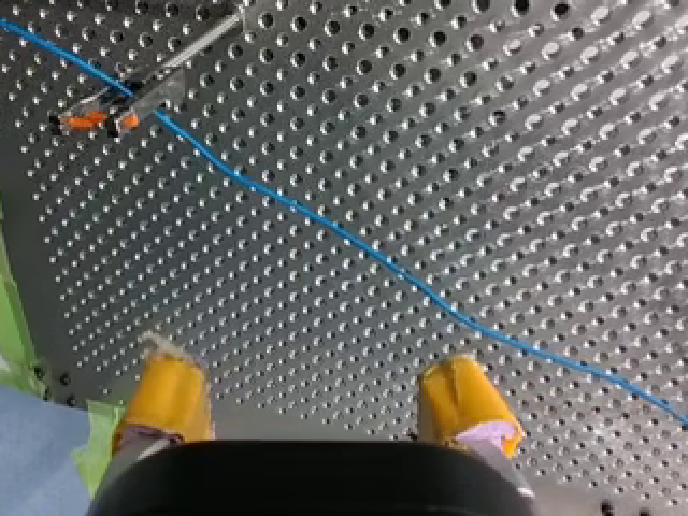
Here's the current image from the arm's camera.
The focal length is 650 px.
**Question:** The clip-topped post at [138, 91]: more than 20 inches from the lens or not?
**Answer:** no

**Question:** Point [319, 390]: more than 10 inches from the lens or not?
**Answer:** yes

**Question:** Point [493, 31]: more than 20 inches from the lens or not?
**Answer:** no

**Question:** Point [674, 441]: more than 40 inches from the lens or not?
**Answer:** no

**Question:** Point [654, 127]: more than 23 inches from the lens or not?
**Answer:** no

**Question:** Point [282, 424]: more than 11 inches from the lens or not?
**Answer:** yes

